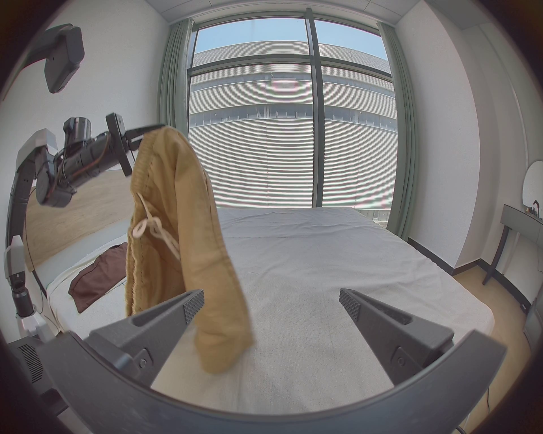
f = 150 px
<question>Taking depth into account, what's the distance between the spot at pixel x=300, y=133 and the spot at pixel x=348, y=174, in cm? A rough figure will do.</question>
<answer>Close to 66 centimeters.</answer>
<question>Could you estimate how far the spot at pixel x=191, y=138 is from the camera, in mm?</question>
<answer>Its depth is about 1346 millimeters.</answer>
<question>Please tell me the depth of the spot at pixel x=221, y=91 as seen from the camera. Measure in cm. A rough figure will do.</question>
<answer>That's 123 centimeters.</answer>
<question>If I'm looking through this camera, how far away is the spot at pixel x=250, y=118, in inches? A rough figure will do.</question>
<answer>52 inches, roughly.</answer>
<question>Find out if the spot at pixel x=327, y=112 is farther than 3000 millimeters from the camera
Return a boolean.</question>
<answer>false</answer>
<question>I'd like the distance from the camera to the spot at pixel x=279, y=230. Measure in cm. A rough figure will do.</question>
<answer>91 centimeters from the camera.</answer>
